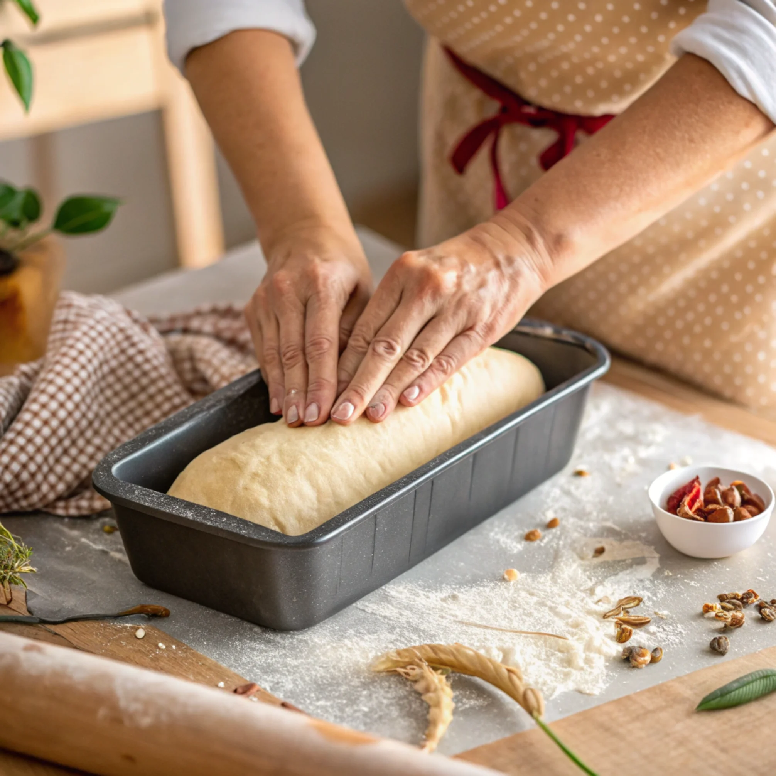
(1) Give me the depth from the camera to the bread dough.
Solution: 38.9 inches
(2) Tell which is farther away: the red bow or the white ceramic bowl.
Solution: the red bow
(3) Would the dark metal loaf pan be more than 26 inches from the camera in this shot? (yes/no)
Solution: yes
